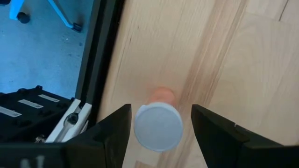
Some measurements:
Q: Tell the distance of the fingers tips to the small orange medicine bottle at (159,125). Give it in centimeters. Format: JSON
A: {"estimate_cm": 3.2}
